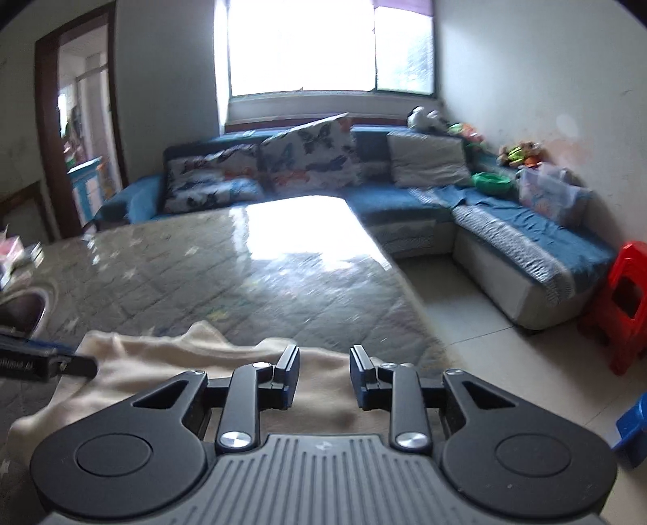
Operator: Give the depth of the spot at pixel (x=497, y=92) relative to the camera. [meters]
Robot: 1.738
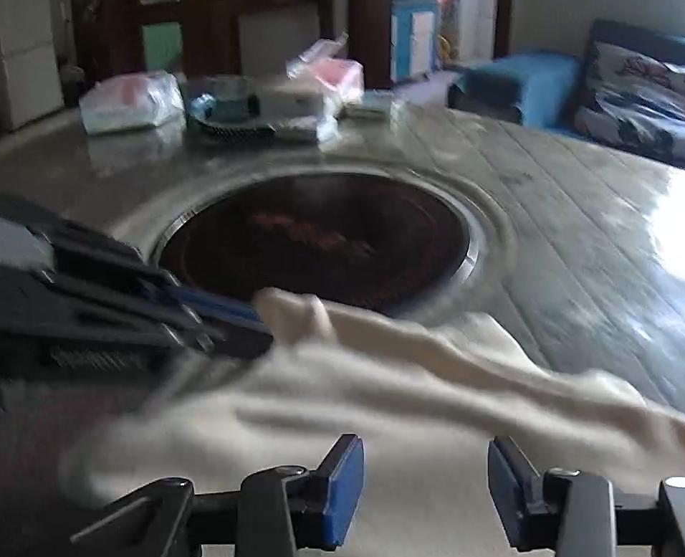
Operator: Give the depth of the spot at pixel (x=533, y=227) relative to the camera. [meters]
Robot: 0.384
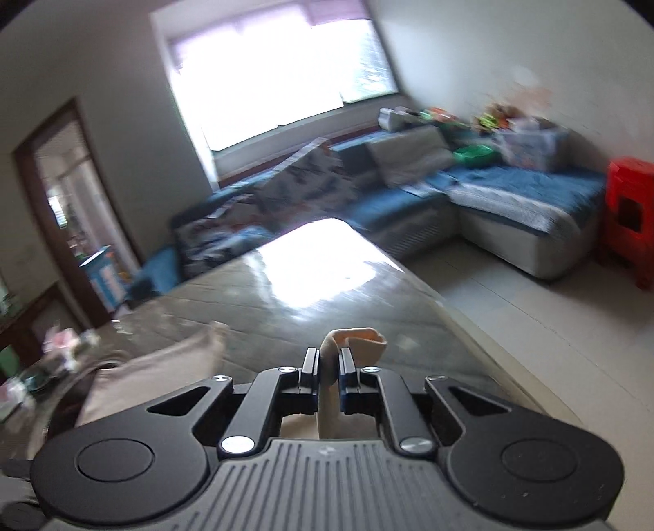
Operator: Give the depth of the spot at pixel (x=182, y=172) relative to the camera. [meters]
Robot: 1.966
